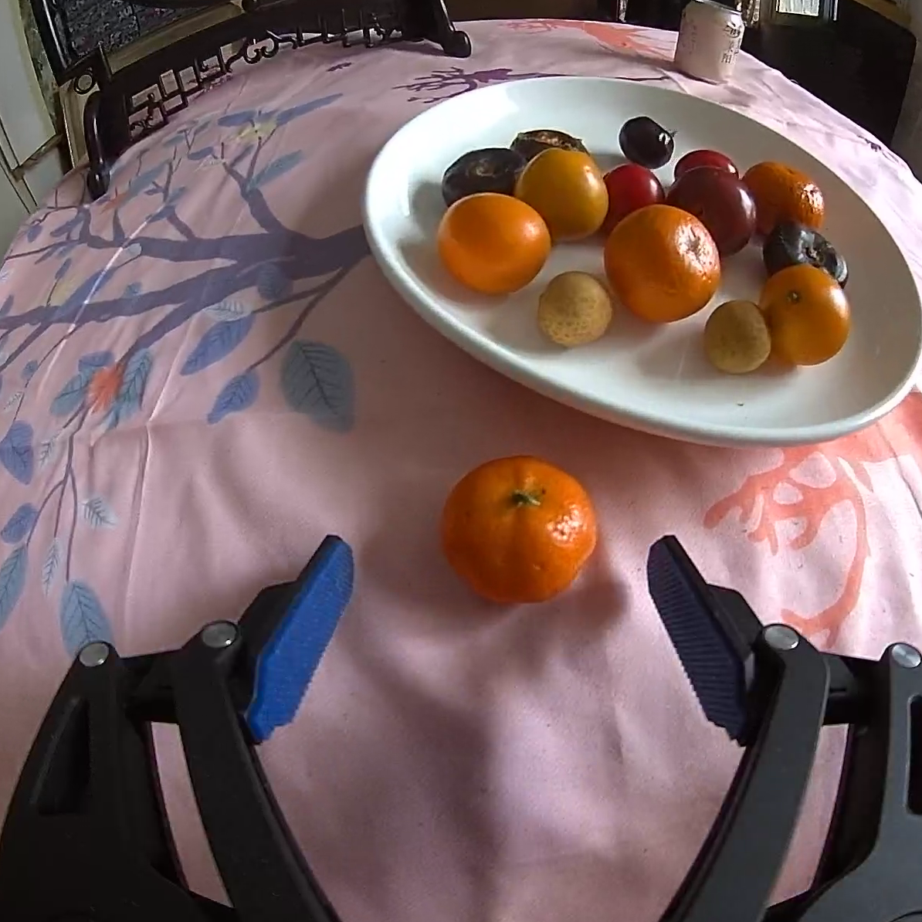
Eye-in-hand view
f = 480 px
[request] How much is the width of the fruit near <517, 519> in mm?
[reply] 35 millimeters
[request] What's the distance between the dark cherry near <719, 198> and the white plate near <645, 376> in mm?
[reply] 85 millimeters
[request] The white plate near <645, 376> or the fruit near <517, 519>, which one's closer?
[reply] the fruit
